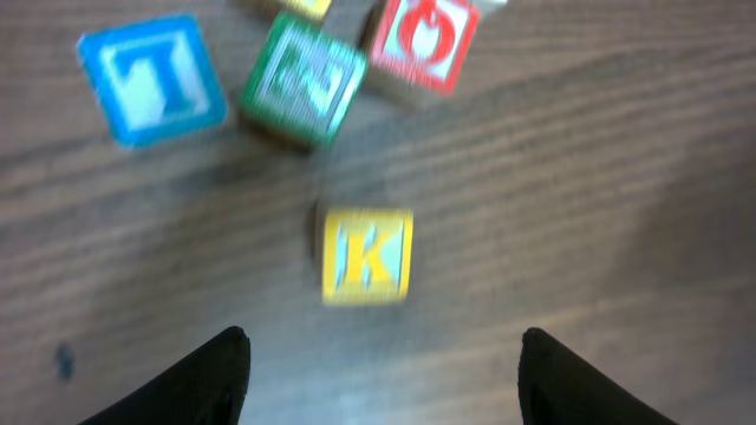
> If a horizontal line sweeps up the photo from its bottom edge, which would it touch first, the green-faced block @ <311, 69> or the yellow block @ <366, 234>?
the yellow block
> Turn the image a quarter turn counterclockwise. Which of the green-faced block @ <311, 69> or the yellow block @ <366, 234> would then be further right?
the yellow block
